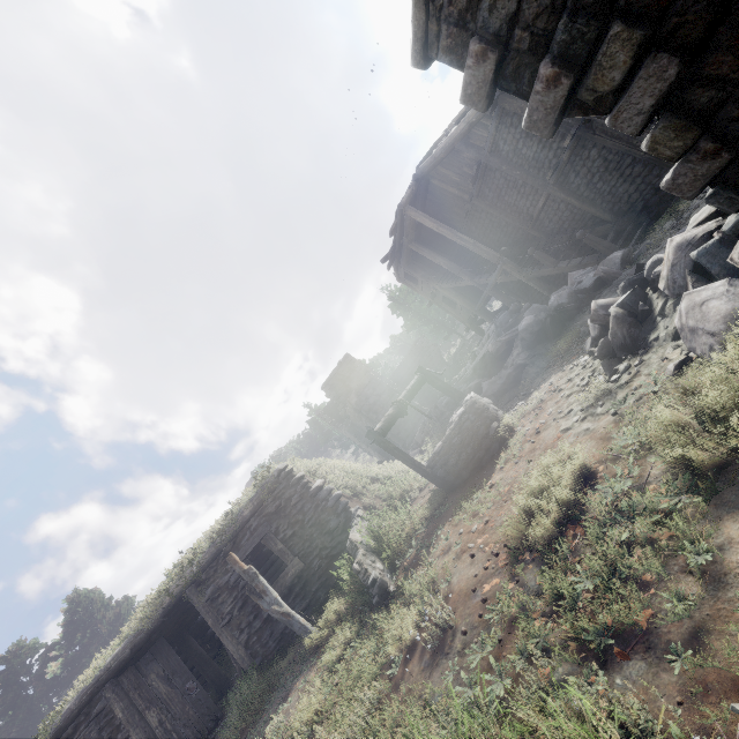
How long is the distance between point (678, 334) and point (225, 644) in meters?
10.2

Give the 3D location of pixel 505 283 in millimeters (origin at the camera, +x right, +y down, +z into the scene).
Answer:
(7671, -4864, 20891)

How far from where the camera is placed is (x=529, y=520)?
3.87 meters

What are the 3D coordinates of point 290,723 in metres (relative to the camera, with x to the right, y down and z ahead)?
(-1.01, 4.53, 4.73)

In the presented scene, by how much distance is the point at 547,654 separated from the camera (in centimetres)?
264

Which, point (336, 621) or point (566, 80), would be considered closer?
point (566, 80)

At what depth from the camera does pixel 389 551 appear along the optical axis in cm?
626

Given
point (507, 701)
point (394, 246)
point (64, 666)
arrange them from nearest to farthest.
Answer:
point (507, 701), point (394, 246), point (64, 666)

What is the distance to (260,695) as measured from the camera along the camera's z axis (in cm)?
658

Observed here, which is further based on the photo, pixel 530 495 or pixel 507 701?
pixel 530 495

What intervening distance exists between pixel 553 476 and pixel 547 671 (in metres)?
1.78

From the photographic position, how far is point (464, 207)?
59.7 ft

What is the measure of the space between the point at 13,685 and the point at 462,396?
160ft

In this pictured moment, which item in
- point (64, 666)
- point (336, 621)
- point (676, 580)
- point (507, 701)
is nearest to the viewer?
point (676, 580)

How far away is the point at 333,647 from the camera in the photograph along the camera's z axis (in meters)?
5.56

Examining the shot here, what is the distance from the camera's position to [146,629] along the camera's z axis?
842cm

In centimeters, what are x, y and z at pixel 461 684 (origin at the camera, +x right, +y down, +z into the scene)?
(77, 262, 308)

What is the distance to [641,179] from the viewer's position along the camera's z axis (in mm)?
12266

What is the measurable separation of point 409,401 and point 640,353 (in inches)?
161

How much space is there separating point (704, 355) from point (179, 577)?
35.3ft

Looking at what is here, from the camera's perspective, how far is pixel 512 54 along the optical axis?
3979mm

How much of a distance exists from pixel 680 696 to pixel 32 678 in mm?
51154

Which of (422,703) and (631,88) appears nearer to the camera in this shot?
(422,703)
